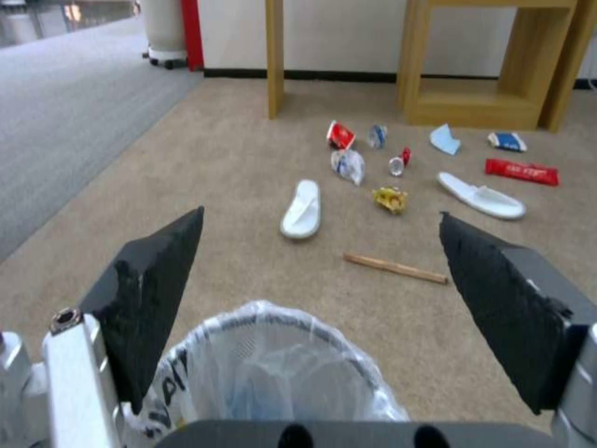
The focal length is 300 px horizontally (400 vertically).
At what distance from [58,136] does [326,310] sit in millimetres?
1419

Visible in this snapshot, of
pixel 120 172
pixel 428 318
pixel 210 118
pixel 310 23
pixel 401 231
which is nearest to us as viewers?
pixel 428 318

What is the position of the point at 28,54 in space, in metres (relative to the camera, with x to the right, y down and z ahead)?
(-2.374, -1.137, 2.629)

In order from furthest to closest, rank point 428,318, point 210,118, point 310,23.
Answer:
point 310,23 → point 210,118 → point 428,318

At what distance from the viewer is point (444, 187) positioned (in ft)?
3.410

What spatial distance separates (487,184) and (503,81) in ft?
2.821

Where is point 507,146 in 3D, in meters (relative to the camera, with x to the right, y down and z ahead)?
(0.860, -0.247, 1.229)

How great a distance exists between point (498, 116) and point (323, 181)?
36.23 inches

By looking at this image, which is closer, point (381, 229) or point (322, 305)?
point (322, 305)

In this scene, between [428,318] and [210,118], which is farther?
[210,118]

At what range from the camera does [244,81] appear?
77.15 inches

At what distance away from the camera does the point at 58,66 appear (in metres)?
2.335

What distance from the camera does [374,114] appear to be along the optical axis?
1.550 metres

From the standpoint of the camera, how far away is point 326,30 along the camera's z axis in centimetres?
188.6

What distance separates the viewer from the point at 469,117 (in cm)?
138.6

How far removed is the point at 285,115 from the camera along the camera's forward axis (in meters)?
1.535

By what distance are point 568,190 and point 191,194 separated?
128.3 cm

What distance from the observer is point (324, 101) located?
169.7 cm

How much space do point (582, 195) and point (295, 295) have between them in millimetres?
1027

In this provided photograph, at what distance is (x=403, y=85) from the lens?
5.100 feet

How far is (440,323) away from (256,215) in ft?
1.787

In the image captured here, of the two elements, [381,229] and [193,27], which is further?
[193,27]

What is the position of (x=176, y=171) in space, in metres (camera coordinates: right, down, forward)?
(-0.450, -0.154, 1.121)
